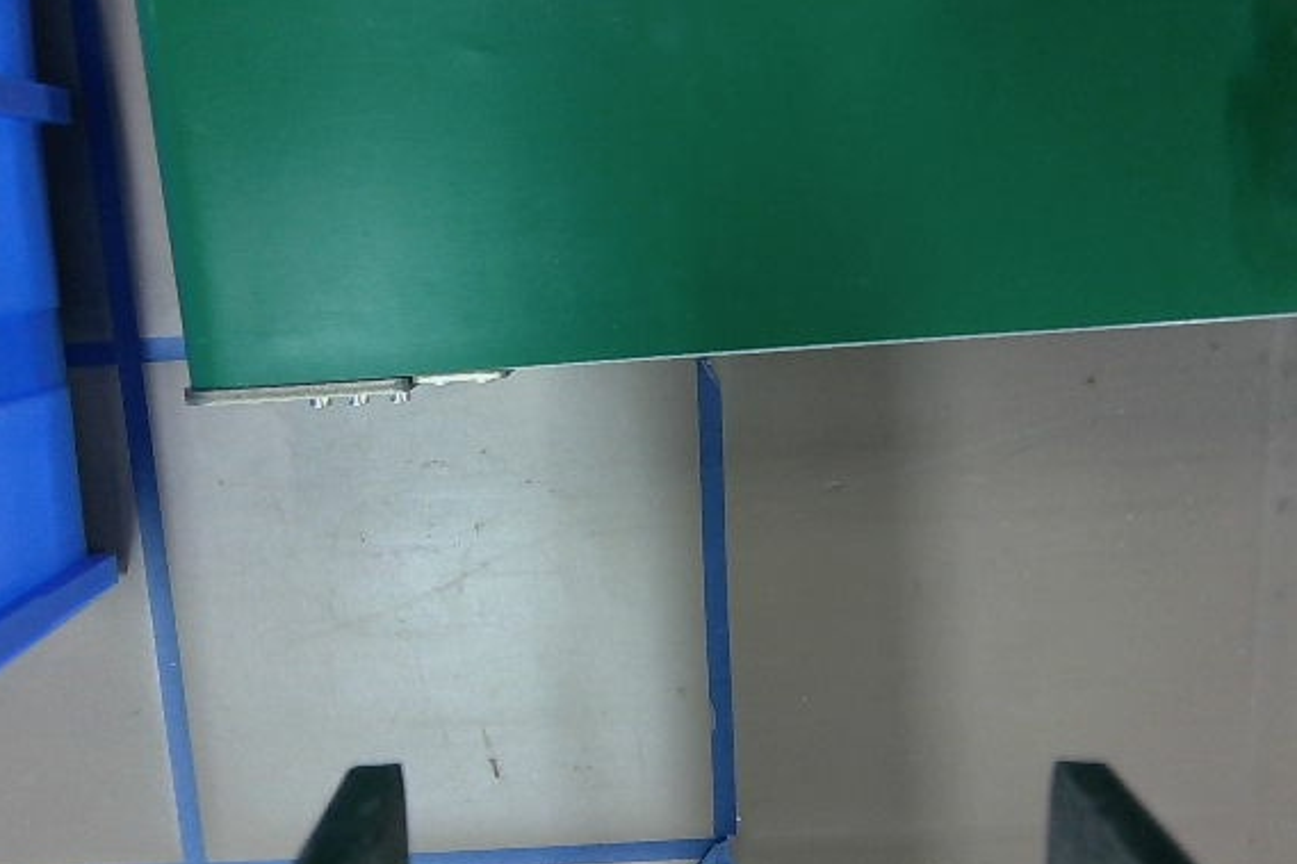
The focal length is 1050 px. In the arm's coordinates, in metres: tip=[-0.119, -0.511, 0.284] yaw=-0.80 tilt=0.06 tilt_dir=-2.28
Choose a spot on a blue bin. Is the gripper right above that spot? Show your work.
Blue bin: pixel (7, 571)
Going straight down, the gripper lands at: (682, 432)
Gap right in the picture ≈ -0.246 m
Gap up in the picture ≈ -0.035 m
Picture right, in the arm's axes = (cos(yaw), sin(yaw)) = (cos(-0.80), sin(-0.80)) = (0.697, -0.717)
Picture up, in the arm's axes = (-sin(yaw), cos(yaw)) = (0.717, 0.697)
Move = gap right * picture right + gap up * picture up = -0.246 * (0.697, -0.717) + (-0.035) * (0.717, 0.697) = (-0.197, 0.152) m
New position = tip + move = (-0.119, -0.511) + (-0.197, 0.152) = (-0.316, -0.359) m
Distance to move = sqrt((-0.197)^2 + 0.152^2) = 0.249 m
Lined up (within 0.02 m)? 0.249 >= 0.02, so no
